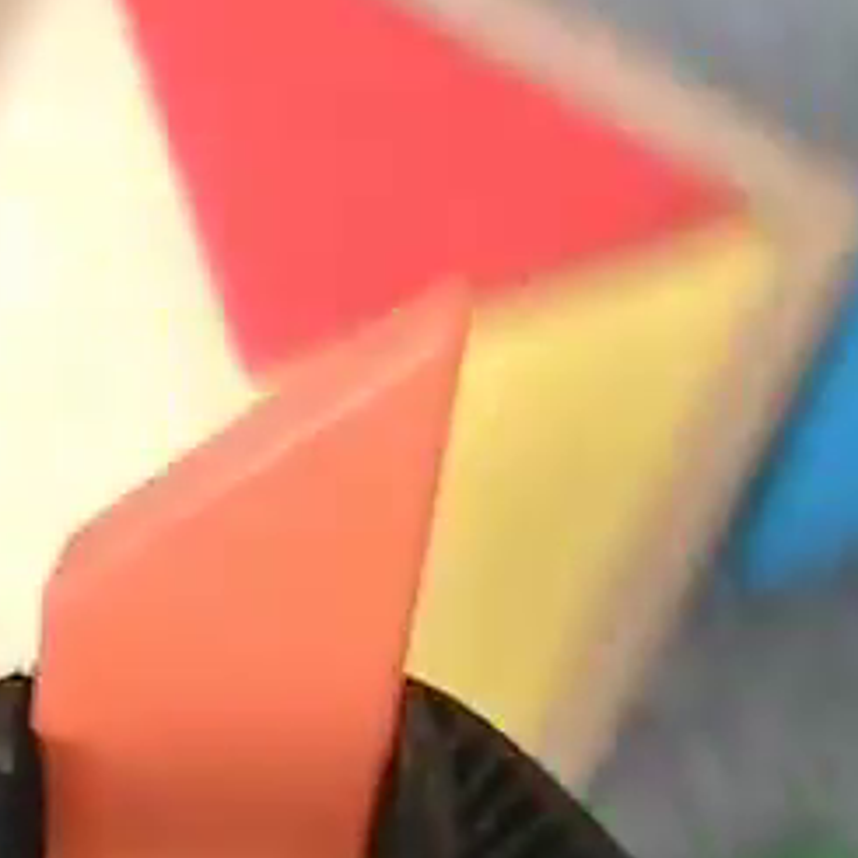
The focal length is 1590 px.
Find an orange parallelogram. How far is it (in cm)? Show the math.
Pixel: (225, 635)
Edges: (35, 662), (390, 727)
Size in pixels = sqrt((390 - 35)^2 + (727 - 662)^2) = 361 px
True size: about 2.8 cm
Distance = focal length * true size / size in pixels = 1590 * 2.8 / 361 = 12.3 cm
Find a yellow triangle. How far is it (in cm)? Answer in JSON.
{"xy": [593, 443], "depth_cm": 20.3}
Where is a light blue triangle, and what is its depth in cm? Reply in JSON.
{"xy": [856, 460], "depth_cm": 20.6}
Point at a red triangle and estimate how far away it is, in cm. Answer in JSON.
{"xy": [330, 127], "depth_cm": 19.8}
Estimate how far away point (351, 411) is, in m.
0.113
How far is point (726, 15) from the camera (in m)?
0.209
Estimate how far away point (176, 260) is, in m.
0.205
